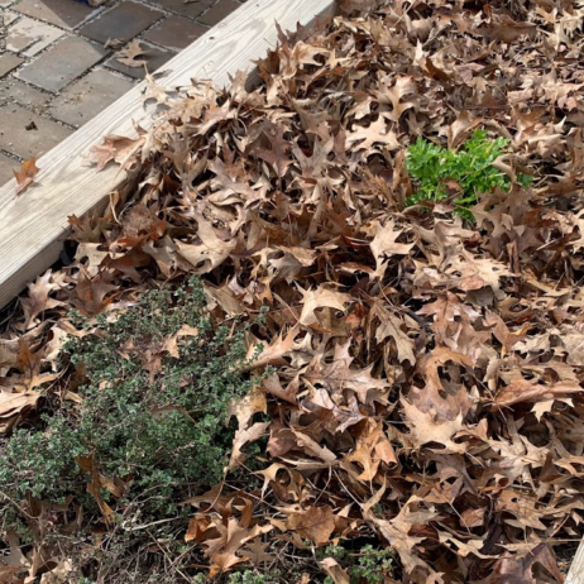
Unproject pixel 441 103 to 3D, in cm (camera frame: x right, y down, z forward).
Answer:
(59, -74, 309)

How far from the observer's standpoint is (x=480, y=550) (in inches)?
78.5

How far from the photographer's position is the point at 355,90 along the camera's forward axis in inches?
123

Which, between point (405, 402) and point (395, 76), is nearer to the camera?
point (405, 402)

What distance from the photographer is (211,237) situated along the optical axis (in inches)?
102

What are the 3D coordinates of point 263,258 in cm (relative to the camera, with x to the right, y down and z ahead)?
(-9, -11, 249)

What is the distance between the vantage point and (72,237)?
256cm

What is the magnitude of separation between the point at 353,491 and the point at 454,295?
2.33ft

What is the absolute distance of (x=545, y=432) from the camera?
7.22 ft

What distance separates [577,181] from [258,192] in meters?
1.13

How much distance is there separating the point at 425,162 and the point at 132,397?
1.22 m

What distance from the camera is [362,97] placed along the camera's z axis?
10.0ft

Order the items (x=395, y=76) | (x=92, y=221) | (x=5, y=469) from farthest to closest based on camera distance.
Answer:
1. (x=395, y=76)
2. (x=92, y=221)
3. (x=5, y=469)

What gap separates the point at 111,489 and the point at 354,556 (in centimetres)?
66

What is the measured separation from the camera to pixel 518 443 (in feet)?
6.99

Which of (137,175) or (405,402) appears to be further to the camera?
(137,175)

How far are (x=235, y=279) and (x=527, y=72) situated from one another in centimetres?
167

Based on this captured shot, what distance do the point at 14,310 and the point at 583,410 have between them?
1.75 m

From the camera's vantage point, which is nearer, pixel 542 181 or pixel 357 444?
pixel 357 444

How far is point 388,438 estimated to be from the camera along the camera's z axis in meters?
2.14

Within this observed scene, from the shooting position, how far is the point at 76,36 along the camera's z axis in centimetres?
432

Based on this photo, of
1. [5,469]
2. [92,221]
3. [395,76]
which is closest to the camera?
[5,469]

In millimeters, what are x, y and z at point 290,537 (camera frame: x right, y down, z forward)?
(-5, 626, 1983)
